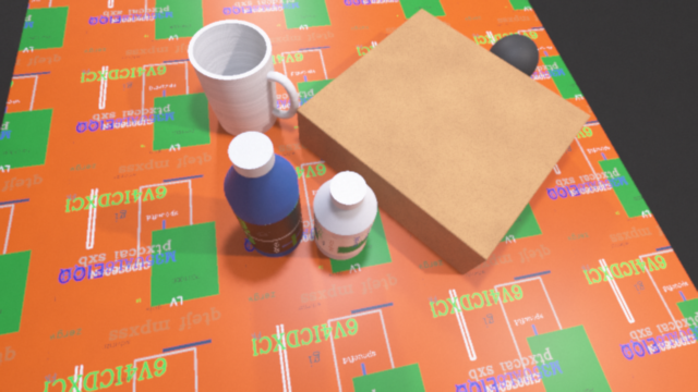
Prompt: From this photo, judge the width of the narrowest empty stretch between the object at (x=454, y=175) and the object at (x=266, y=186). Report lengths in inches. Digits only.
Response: 2.8

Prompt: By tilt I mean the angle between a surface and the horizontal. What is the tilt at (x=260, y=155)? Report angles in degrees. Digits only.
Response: 0

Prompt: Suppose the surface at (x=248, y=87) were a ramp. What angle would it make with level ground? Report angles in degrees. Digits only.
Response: 89

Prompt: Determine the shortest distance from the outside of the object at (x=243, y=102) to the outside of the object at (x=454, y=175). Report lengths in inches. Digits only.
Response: 0.3

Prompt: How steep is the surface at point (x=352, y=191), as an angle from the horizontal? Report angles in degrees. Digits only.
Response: 0

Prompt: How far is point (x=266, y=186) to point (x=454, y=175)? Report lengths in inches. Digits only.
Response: 8.0

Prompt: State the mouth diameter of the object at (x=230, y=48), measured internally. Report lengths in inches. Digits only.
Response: 2.9

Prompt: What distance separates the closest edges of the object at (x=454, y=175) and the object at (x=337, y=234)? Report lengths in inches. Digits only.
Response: 1.1

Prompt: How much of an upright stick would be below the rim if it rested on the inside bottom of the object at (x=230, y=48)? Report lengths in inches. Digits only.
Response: 3.9

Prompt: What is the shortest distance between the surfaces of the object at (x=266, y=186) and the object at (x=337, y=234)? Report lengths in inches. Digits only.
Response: 0.5

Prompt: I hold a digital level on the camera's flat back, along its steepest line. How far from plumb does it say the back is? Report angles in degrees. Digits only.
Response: 65

